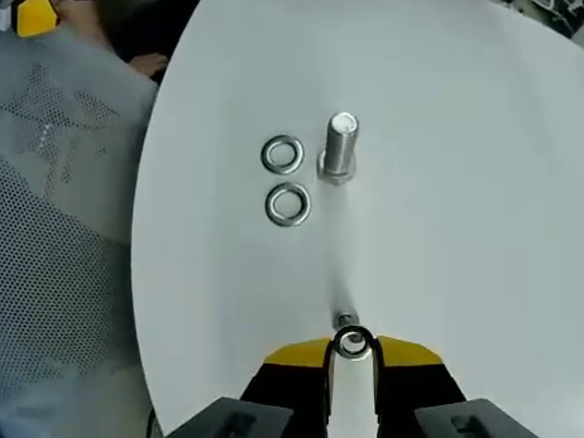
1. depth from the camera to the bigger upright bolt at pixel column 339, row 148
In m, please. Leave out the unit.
0.173
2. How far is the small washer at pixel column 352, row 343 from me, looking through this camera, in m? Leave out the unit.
0.127
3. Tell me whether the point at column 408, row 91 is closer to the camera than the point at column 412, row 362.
no
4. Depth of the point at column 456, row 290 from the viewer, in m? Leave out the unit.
0.188
